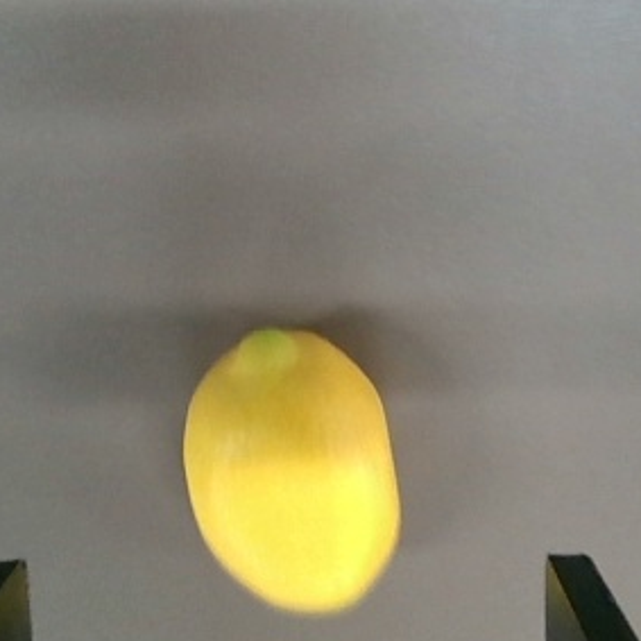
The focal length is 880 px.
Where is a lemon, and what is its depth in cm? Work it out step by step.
Pixel: (291, 469)
Opposite edges: (270, 329), (311, 614)
Span in the image = sqrt((311 - 270)**2 + (614 - 329)**2) = 288 px
Real span ~ 8.3 cm
Depth = focal length * real span / span in the image = 880 * 8.3 / 288 = 25.4 cm
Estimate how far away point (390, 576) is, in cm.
30.9
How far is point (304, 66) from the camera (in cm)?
25.5
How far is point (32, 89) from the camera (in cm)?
26.1
